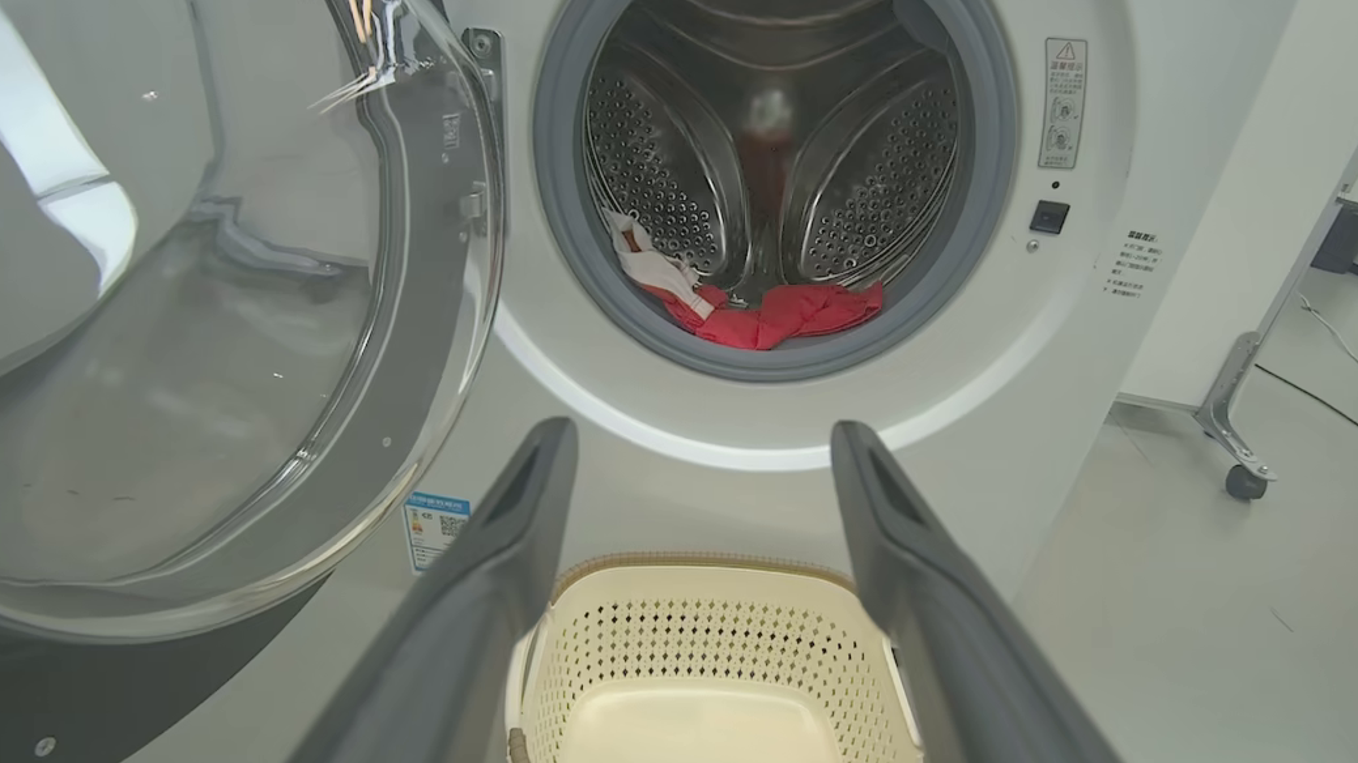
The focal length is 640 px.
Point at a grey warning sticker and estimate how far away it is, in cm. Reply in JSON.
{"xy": [1065, 48], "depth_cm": 35.9}
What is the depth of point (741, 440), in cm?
49.0
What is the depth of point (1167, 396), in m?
1.04
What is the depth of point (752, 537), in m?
0.52
